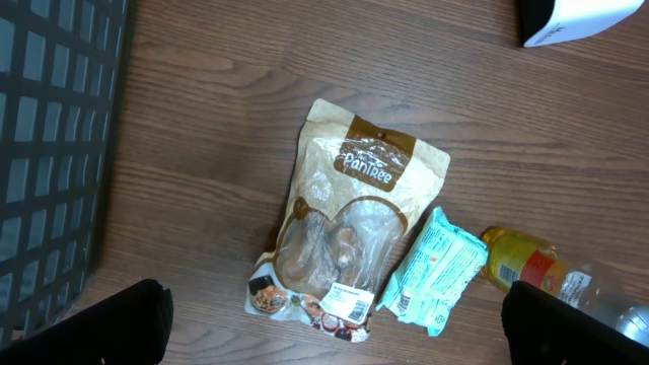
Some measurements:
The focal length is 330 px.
Hey, could you tell me where the white barcode scanner sits relative to the gripper camera? Give me x, y, z in metres, with the axes defined as x right, y down, z forward. [0.208, -0.147, 0.293]
Where would the teal packet be in the camera's coordinate system (x right, y down, z forward)? Give x, y, z in metres. [0.121, 0.078, 0.336]
